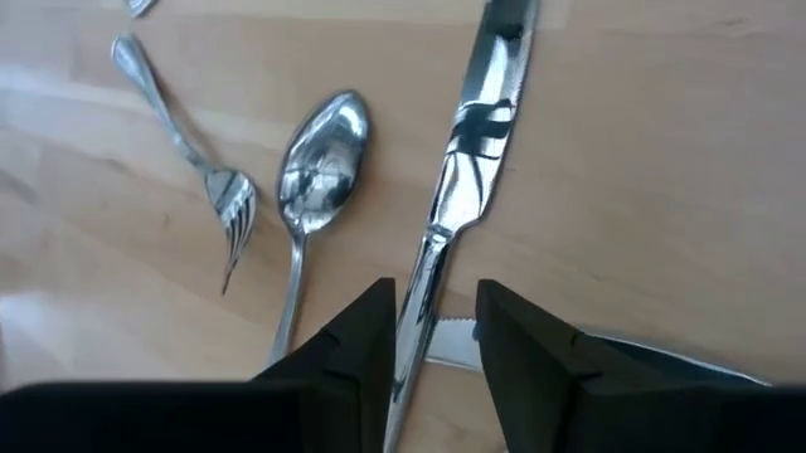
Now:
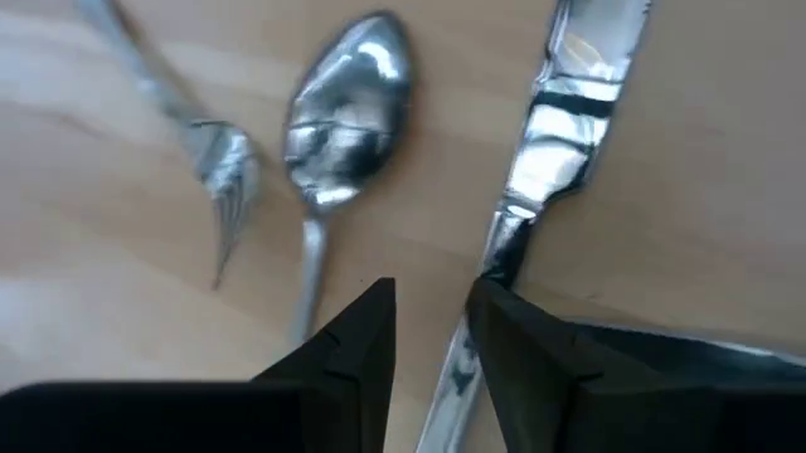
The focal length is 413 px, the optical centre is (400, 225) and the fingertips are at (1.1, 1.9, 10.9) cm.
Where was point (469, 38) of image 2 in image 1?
[408, 111]
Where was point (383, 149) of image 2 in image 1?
[348, 190]
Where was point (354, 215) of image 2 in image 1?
[326, 241]
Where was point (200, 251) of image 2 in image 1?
[211, 269]
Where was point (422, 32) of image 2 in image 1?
[377, 106]
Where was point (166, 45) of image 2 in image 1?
[194, 109]
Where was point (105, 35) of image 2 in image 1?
[147, 100]
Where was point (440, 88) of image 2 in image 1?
[388, 147]
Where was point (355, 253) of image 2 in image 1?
[328, 269]
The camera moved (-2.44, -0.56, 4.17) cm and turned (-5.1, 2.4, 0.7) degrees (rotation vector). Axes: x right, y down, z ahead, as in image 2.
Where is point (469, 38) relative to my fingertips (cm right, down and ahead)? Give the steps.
In image 1: (408, 111)
Lens distortion: small
With the camera's turn undone = (408, 111) rotated by (5.1, -2.4, -0.7) degrees = (389, 70)
Disparity in x = 389 − 469 = -80 px
Pixels from centre = 389 − 400 = -11 px
Depth = (focal length × move right − pixels from centre × move ahead) ÷ disparity = (413 × (-2.44) − (-11) × 4.17) ÷ (-80) = (-1007.72 − (-45.87)) ÷ (-80) = -961.85 ÷ (-80) = 12.0 cm
Right of the camera = (x − centre x) × depth ÷ focal length = (469 − 400) × 12.0 ÷ 413 = 2.0 cm
Down from the camera = (y − centre y) × depth ÷ focal length = (38 − 225) × 12.0 ÷ 413 = -5.4 cm
Offset = (right, down, depth) − fingertips = (2.0, -5.4, 12.0) − (1.1, 1.9, 10.9) = (0.9, -7.3, 1.1) cm
If I closed now, would that point be between the fingertips? no
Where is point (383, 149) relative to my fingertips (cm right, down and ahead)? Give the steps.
In image 1: (348, 190)
Lens distortion: small
With the camera's turn undone = (348, 190) rotated by (5.1, -2.4, -0.7) degrees = (329, 153)
Disparity in x = 329 − 383 = -54 px
Pixels from centre = 329 − 400 = -71 px
Depth = (focal length × move right − pixels from centre × move ahead) ÷ disparity = (413 × (-2.44) − (-71) × 4.17) ÷ (-54) = (-1007.72 − (-296.07)) ÷ (-54) = -711.65 ÷ (-54) = 13.2 cm
Right of the camera = (x − centre x) × depth ÷ focal length = (383 − 400) × 13.2 ÷ 413 = -0.5 cm
Down from the camera = (y − centre y) × depth ÷ focal length = (149 − 225) × 13.2 ÷ 413 = -2.4 cm
Offset = (right, down, depth) − fingertips = (-0.5, -2.4, 13.2) − (1.1, 1.9, 10.9) = (-1.6, -4.3, 2.3) cm
If I closed now, would that point be between the fingertips? no
